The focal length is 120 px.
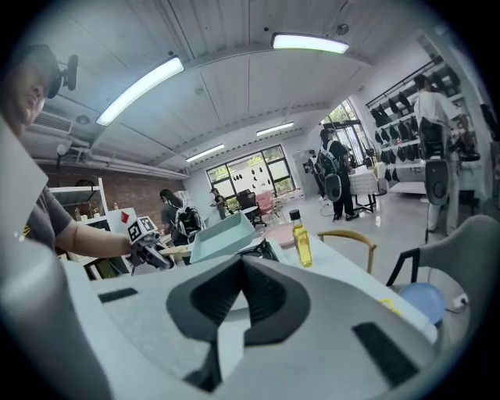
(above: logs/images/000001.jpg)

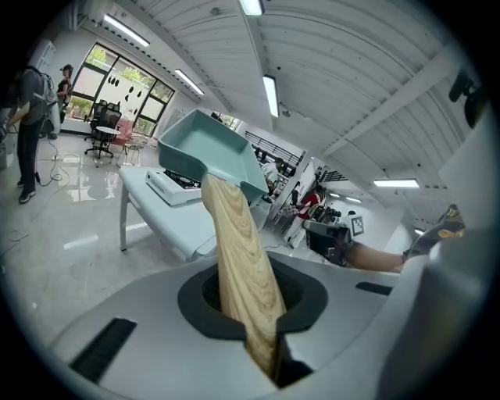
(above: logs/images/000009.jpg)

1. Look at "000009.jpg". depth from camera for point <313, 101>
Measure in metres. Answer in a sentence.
Point <313, 101> has a depth from the camera of 1.79 meters.
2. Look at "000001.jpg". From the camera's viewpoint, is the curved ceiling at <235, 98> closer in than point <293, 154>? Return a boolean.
True
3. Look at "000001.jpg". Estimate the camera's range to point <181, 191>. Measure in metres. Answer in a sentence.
Relative to the camera, point <181, 191> sits at a depth of 4.06 meters.
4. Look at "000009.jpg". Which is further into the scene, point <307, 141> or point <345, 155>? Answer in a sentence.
Of point <307, 141> and point <345, 155>, the one with the larger depth is point <307, 141>.
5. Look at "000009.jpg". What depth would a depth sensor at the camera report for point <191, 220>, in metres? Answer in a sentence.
Seen from the camera, point <191, 220> lies at a depth of 0.55 meters.
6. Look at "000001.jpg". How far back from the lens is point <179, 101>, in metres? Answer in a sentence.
Point <179, 101> is at a depth of 1.55 meters.
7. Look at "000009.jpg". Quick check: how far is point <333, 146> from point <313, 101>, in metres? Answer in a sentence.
Measured point to point, point <333, 146> and point <313, 101> are 1.52 meters apart.
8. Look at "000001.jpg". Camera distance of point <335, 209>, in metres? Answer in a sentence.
Looking through the camera, point <335, 209> is about 2.01 meters away.
